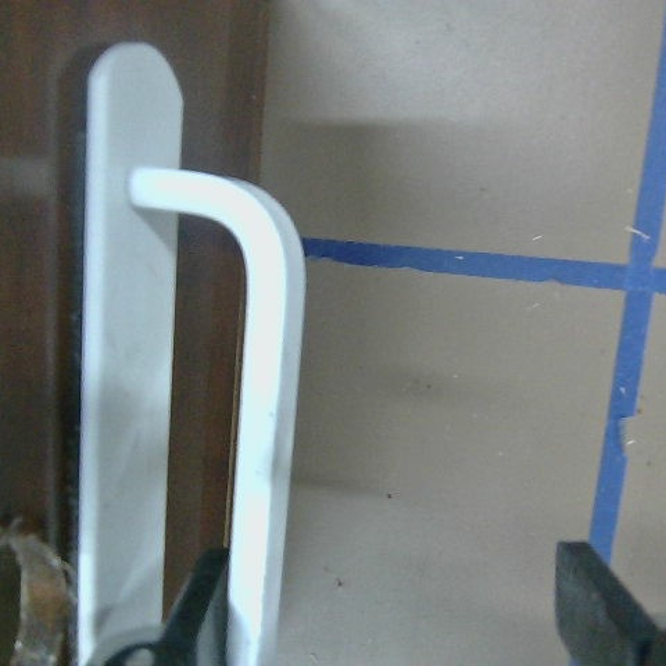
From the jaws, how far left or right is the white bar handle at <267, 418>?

27 mm to the left

